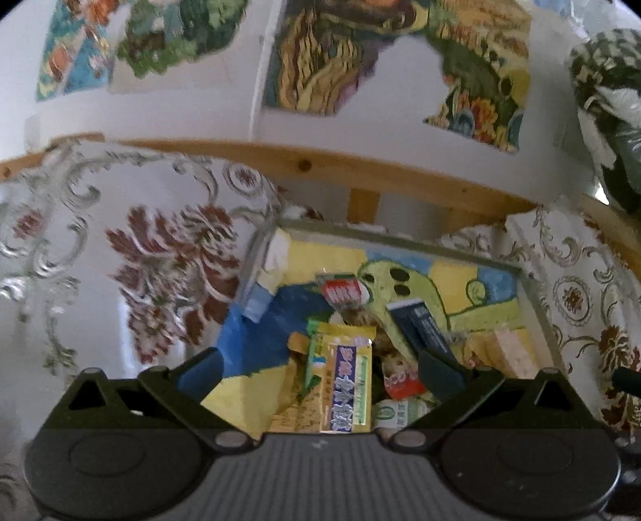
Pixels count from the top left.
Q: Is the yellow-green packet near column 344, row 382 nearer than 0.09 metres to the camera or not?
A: no
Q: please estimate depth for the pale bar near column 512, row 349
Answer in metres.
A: 0.258
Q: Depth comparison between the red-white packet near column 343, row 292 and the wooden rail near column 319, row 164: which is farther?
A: wooden rail
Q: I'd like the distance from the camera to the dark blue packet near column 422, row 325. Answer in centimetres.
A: 29.4
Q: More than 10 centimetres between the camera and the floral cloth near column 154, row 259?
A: yes
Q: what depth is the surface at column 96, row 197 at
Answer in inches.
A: 9.6
